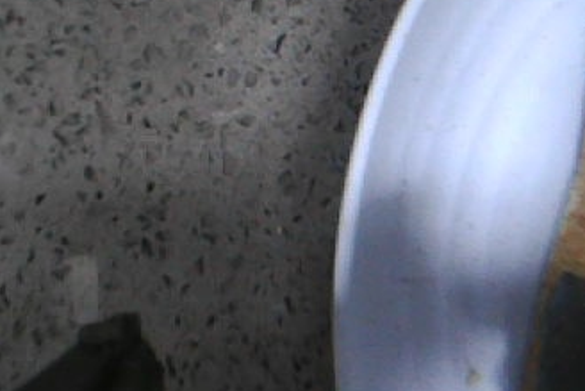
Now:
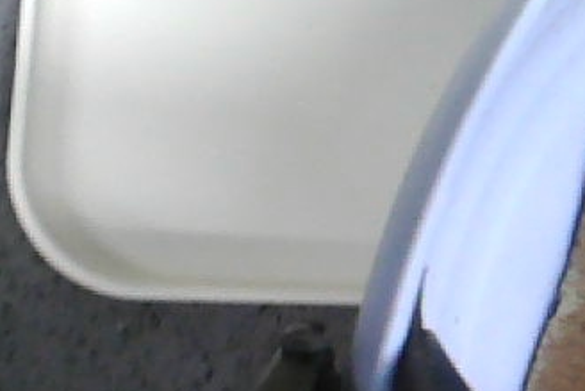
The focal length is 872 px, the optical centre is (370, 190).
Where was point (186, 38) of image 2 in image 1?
out of view
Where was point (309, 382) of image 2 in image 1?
on the gripper
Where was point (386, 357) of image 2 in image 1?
moved
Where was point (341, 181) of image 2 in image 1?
out of view
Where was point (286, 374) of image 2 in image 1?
on the gripper
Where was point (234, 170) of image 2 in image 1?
out of view
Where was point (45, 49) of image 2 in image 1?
out of view
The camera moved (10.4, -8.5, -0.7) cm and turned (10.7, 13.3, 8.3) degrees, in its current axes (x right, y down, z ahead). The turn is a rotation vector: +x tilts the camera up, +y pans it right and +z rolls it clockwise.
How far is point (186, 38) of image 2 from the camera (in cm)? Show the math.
Same point in image 1: out of view, so can't triangulate
Depth: about 26.6 cm
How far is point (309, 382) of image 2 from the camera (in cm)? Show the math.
Same point in image 1: it moves with the camera, so can't triangulate
Depth: about 10.3 cm
